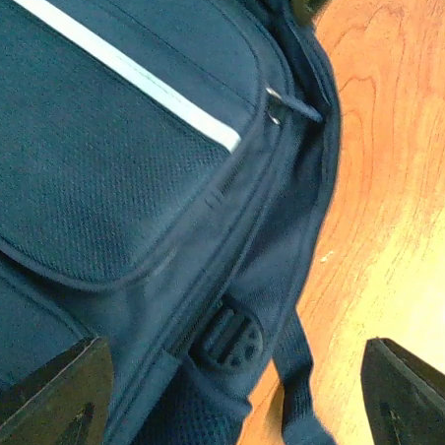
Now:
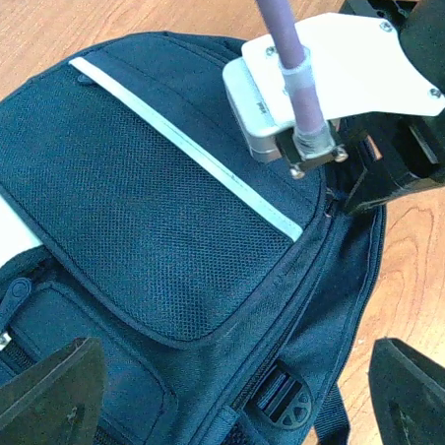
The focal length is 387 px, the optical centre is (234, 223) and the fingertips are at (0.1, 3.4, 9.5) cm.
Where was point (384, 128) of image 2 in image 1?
out of view
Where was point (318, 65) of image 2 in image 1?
out of view
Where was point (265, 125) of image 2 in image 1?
out of view
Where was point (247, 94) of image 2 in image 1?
out of view
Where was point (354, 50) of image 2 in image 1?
out of view
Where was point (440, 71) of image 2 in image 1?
out of view
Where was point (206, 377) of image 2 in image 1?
[135, 322]
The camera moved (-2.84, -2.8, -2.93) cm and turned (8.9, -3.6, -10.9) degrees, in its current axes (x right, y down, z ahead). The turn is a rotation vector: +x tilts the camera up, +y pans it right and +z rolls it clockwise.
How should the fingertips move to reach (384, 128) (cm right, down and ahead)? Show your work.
Match in image 1: out of view, so can't triangulate
Estimated depth: about 17.5 cm
Right of the camera = (x - centre x) * depth / focal length = (384 - 234) * 17.5 / 387 = 6.8 cm
Down from the camera = (y - centre y) * depth / focal length = (128 - 223) * 17.5 / 387 = -4.3 cm
Offset = (right, down, depth) - fingertips = (6.8, -4.3, 17.5) - (0.1, 3.4, 9.5) = (6.7, -7.7, 8.0) cm
If I closed now, would that point be between the fingertips? no
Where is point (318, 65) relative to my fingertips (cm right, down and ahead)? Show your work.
Match in image 1: out of view, so can't triangulate
Estimated depth: about 15.3 cm
Right of the camera = (x - centre x) * depth / focal length = (318 - 234) * 15.3 / 387 = 3.3 cm
Down from the camera = (y - centre y) * depth / focal length = (65 - 223) * 15.3 / 387 = -6.2 cm
Offset = (right, down, depth) - fingertips = (3.3, -6.2, 15.3) - (0.1, 3.4, 9.5) = (3.2, -9.6, 5.8) cm
If I closed now, would that point be between the fingertips? no
